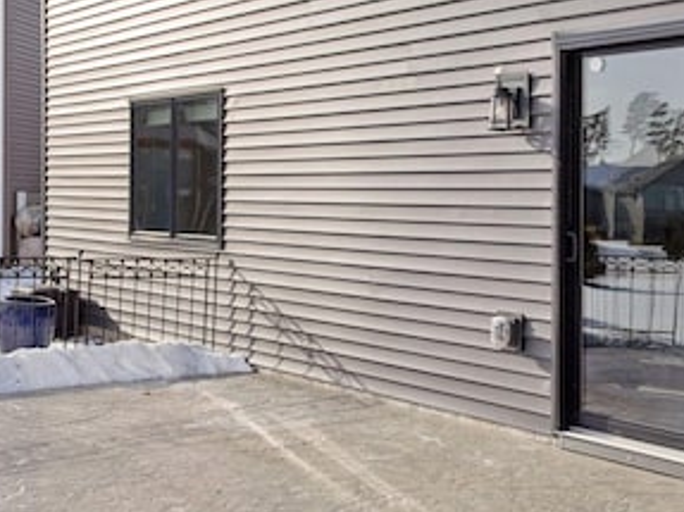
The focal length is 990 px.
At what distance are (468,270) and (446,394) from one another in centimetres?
75

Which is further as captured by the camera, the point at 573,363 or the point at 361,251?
the point at 361,251

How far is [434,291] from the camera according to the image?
597 centimetres

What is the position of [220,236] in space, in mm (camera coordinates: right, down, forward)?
(-949, -150, 7676)

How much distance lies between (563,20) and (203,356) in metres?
3.65

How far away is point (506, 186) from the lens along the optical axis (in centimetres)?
549

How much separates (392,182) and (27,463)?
2.74 meters

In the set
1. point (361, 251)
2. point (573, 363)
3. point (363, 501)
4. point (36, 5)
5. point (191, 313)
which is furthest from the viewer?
point (36, 5)

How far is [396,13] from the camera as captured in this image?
6100 mm

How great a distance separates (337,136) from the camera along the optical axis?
6.61 metres

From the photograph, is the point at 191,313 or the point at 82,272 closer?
the point at 191,313

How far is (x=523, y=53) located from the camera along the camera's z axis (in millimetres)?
5354

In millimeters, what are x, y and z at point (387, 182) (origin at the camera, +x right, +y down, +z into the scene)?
(278, -467, 6258)

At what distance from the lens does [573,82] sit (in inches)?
204

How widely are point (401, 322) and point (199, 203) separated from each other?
7.97ft

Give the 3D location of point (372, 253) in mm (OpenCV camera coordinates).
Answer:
(191, -20, 6389)

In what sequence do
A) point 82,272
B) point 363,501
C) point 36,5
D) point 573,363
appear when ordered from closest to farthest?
1. point 363,501
2. point 573,363
3. point 82,272
4. point 36,5

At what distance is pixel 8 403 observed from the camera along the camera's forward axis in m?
6.18

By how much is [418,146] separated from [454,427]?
5.45 feet

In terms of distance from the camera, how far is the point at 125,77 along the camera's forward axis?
8.71m

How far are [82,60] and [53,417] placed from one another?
459cm

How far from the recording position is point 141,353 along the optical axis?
282 inches

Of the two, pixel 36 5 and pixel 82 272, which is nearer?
pixel 82 272
